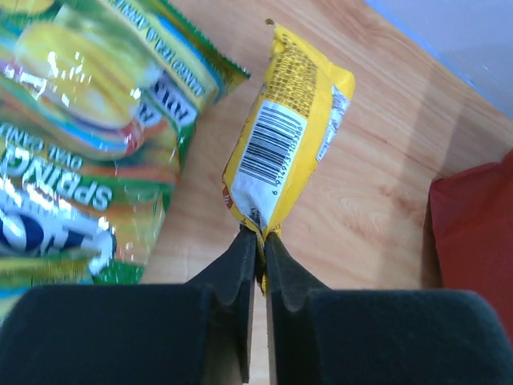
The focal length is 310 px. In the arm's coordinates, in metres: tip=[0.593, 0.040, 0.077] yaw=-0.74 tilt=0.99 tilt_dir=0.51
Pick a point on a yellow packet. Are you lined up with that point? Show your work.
Yellow packet: at (301, 103)
Going straight down, the gripper lands at: (224, 226)
Offset right in the picture ~ 0.003 m
Offset up in the picture ~ 0.054 m
Picture right, in the arm's axes = (cos(yaw), sin(yaw)) = (cos(-0.74), sin(-0.74)) = (0.738, -0.674)
Picture up, in the arm's axes = (-sin(yaw), cos(yaw)) = (0.674, 0.738)
Move = offset right * picture right + offset up * picture up = 0.003 * (0.738, -0.674) + 0.054 * (0.674, 0.738) = (0.039, 0.038) m
Goal = tip + move = (0.593, 0.040) + (0.039, 0.038) = (0.632, 0.078) m
Distance to move = sqrt(0.039**2 + 0.038**2) = 0.054 m
Lined up (within 0.02 m)? 0.054 >= 0.02, so no
